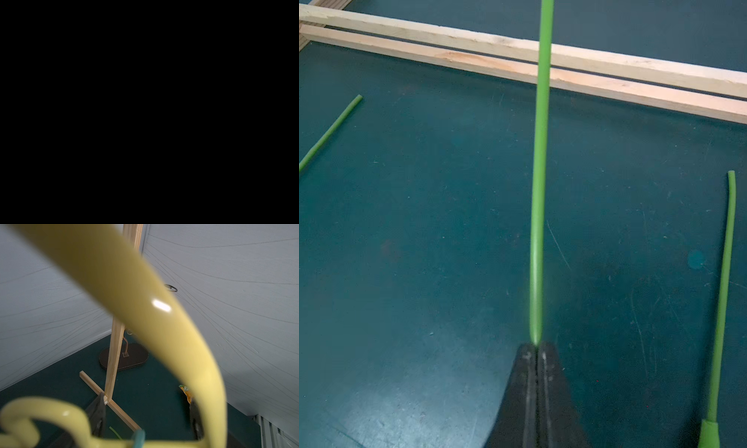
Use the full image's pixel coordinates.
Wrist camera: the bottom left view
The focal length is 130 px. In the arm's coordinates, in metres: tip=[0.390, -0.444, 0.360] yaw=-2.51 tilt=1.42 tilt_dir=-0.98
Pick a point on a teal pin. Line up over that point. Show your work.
Teal pin: pixel (138, 437)
Going straight down, the gripper lands at: (148, 403)
Error right in the picture ≈ -0.009 m
Error up in the picture ≈ -0.027 m
Picture right, in the arm's axes = (cos(yaw), sin(yaw)) = (cos(-2.51), sin(-2.51)) = (-0.807, -0.590)
Picture up, in the arm's axes = (-sin(yaw), cos(yaw)) = (0.590, -0.807)
Move = error right × picture right + error up × picture up = -0.009 × (-0.807, -0.590) + (-0.027) × (0.590, -0.807) = (-0.009, 0.027) m
Target = tip + move = (0.390, -0.444) + (-0.009, 0.027) = (0.381, -0.417) m
Distance to move = √((-0.009)² + 0.027²) = 0.028 m
Lined up to begin with (within 0.02 m)? 0.028 ≥ 0.02, so no
